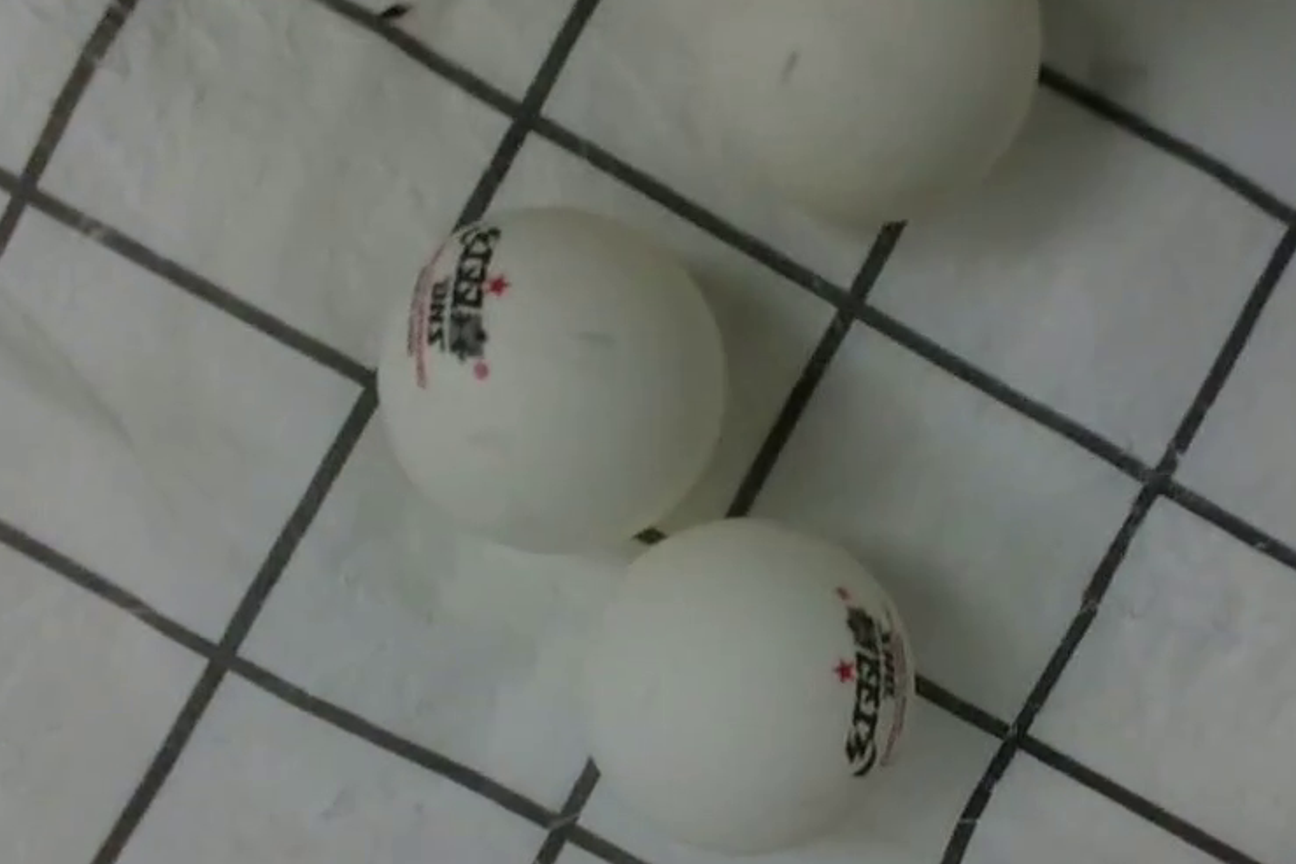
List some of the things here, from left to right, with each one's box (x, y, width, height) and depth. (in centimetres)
white ping pong ball: [379, 209, 347, 343]; 16.7 cm
white ping pong ball: [586, 519, 329, 334]; 17.2 cm

